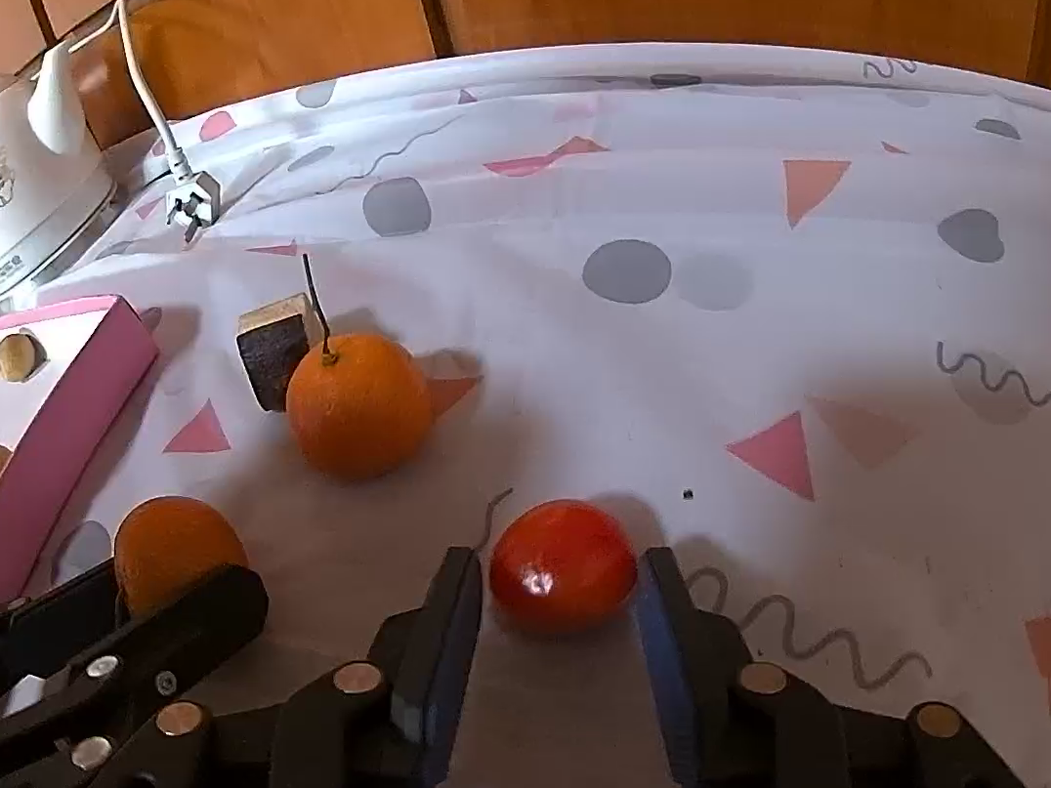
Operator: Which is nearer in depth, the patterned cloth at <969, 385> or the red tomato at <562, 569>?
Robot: The red tomato
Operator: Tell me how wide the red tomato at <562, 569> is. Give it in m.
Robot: 0.029 metres
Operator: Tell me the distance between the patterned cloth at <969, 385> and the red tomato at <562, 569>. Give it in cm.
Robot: 13.7 centimetres
